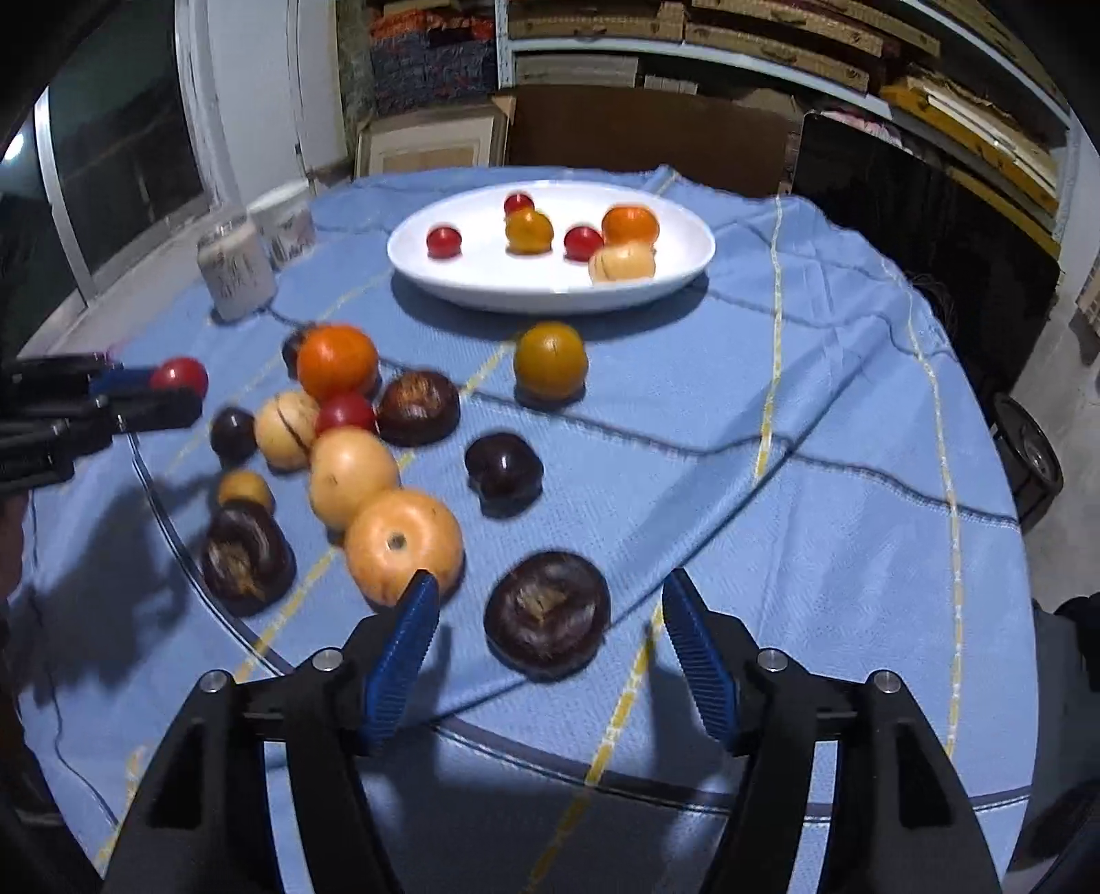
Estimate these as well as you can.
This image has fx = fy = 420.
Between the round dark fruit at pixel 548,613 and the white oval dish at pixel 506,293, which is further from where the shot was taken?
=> The white oval dish is deeper.
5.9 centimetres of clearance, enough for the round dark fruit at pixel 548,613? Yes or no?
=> Yes.
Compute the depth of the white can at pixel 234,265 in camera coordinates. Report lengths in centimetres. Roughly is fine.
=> Around 25 centimetres.
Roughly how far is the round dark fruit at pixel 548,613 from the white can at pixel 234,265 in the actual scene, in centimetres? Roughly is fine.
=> 37 centimetres
